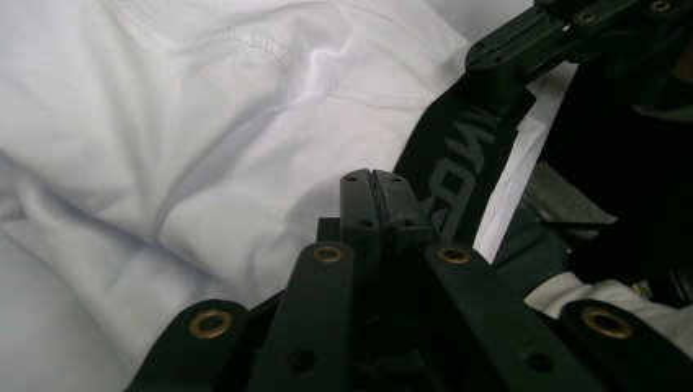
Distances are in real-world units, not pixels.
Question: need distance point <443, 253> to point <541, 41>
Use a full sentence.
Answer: Going straight from point <443, 253> to point <541, 41> covers 11.5 cm.

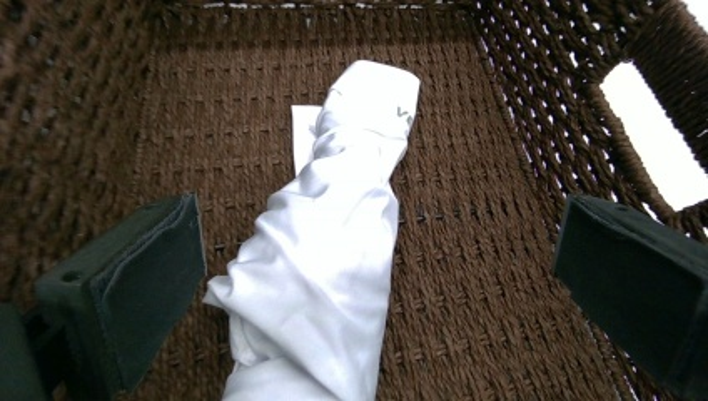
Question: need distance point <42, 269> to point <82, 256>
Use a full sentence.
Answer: Going straight from point <42, 269> to point <82, 256> covers 7.1 cm.

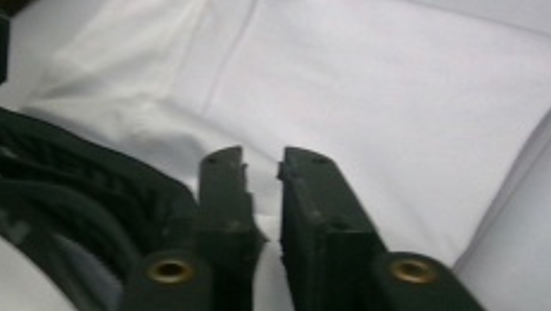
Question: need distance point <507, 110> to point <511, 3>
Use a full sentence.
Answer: Going straight from point <507, 110> to point <511, 3> covers 6.0 cm.

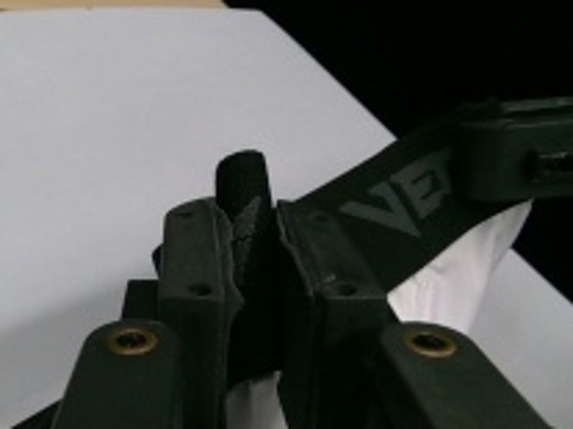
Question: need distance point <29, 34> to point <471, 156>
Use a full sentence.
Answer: Going straight from point <29, 34> to point <471, 156> covers 29.6 cm.

